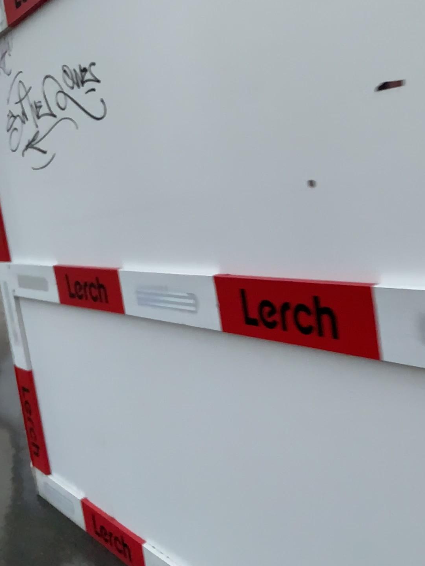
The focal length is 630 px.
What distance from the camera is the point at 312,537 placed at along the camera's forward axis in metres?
1.51

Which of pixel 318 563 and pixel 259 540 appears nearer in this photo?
pixel 318 563

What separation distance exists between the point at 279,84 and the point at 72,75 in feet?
3.11

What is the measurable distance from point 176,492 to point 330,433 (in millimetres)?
815

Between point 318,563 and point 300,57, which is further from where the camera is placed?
point 318,563

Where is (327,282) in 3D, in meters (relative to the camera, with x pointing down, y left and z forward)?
(0.00, -0.23, 1.27)

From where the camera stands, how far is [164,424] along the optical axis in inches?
78.5

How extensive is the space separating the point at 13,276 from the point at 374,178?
201 cm

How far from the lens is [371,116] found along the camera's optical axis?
111 cm

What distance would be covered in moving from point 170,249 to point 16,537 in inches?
64.8

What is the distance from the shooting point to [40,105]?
2229 mm

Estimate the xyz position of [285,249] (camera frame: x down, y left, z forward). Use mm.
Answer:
(-72, -159, 1370)

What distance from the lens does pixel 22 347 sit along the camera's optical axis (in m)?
2.86

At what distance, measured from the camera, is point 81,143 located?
203cm

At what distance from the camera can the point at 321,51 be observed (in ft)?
3.84

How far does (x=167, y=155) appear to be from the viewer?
1655mm

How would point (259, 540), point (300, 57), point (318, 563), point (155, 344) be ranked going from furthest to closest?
point (155, 344), point (259, 540), point (318, 563), point (300, 57)

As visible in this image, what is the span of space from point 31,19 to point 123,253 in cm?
88

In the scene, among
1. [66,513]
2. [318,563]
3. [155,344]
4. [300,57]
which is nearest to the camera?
[300,57]

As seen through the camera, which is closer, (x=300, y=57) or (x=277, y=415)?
(x=300, y=57)

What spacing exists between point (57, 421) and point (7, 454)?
3.20 feet

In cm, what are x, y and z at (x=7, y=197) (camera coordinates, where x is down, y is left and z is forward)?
(-37, 87, 271)

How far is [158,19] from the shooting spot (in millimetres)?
1560
